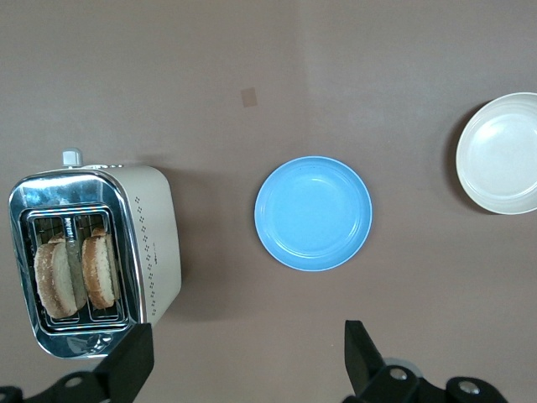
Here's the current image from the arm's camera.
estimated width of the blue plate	20.1 cm.
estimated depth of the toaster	39.3 cm.
